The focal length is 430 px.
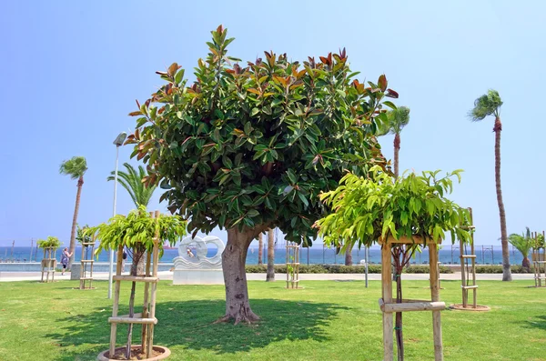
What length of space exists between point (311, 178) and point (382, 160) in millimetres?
1882

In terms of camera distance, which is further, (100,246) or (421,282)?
(421,282)

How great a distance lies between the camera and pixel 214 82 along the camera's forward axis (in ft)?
26.1

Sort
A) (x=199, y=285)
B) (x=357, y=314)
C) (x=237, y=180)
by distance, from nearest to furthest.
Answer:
(x=237, y=180)
(x=357, y=314)
(x=199, y=285)

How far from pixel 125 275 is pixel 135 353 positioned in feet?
4.67

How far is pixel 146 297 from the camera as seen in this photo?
21.5ft

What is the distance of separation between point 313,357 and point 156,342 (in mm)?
2812

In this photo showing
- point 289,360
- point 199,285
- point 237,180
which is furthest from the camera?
point 199,285

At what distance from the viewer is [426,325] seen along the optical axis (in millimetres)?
8508

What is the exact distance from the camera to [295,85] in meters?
7.47

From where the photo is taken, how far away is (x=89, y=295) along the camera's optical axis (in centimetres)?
1418

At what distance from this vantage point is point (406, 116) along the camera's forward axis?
1174 inches

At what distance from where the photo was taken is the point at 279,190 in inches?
289

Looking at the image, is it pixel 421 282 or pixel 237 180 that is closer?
pixel 237 180

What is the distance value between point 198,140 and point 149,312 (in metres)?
2.99

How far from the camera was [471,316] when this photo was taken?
9.66 meters

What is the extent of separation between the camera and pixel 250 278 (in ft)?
77.3

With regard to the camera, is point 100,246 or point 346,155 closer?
point 100,246

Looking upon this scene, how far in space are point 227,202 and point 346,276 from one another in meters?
20.0

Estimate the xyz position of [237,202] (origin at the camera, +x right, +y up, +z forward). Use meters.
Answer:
(-0.63, -0.38, 7.43)

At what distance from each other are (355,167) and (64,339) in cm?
615

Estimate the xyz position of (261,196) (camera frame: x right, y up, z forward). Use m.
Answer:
(-0.21, -0.30, 7.73)

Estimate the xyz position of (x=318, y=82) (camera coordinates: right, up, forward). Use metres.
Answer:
(0.84, 1.83, 7.90)
